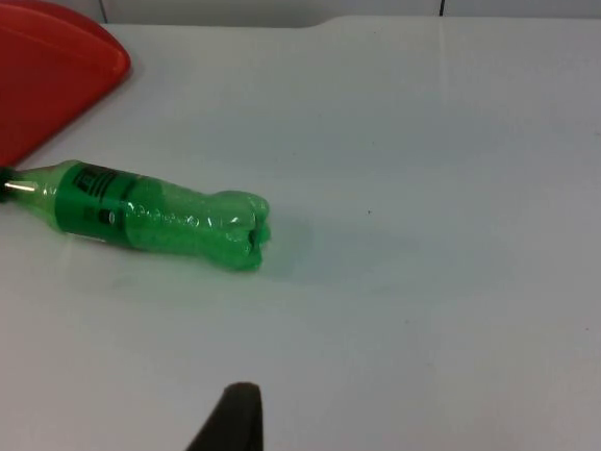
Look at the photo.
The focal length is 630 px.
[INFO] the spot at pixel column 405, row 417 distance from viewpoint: 405 millimetres
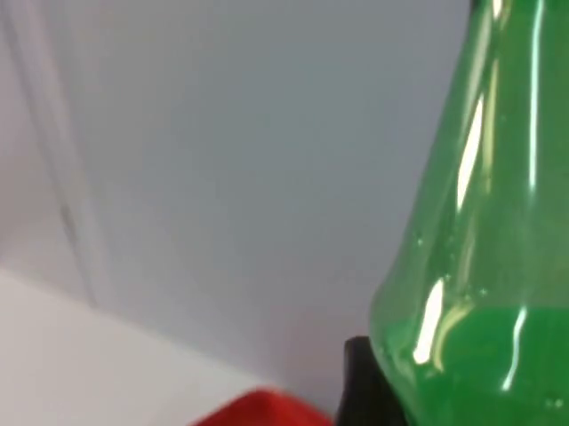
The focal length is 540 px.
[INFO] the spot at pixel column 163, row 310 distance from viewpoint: 584 millimetres
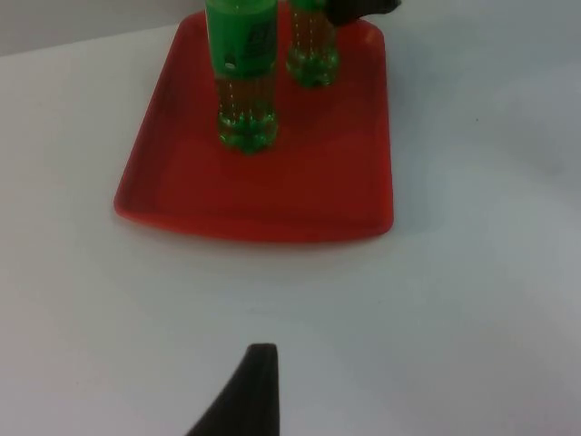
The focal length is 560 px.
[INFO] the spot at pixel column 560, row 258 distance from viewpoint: 497 millimetres
